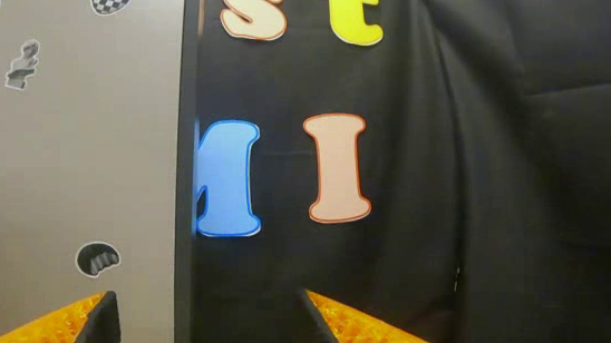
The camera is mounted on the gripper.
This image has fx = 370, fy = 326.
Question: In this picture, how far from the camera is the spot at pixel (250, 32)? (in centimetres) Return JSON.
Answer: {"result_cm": 88.5}

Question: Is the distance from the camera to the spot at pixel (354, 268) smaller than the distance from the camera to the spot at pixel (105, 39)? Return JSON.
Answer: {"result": false}

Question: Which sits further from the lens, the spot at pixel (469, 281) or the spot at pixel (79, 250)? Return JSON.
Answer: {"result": "spot at pixel (469, 281)"}

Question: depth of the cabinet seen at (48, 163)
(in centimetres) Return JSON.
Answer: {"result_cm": 30.2}

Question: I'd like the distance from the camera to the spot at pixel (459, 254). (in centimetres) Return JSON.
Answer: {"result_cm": 79.3}

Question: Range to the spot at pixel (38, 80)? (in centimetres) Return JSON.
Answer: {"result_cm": 29.5}

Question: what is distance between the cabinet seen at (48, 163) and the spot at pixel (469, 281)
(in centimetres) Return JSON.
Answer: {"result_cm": 84.6}

